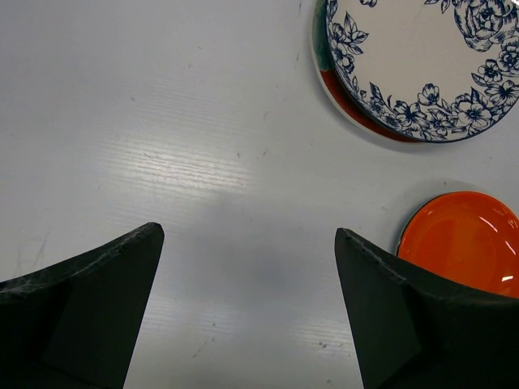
teleop check: sideways distance from claw to the floral plate at (430, 66)?
6.8 inches to the right, approximately.
What is the forward (approach-axis) distance from the jaw tips to the orange plate at (462, 237)?
Approx. 4.2 inches.
Which way is the orange plate at (462, 237) from the fingertips, left or right, and how far?
Looks like 9.0 inches to the right.
If the gripper moves 10 inches in the direction it points, is it still short of the floral plate at (430, 66), or not? Reply YES or NO.
NO
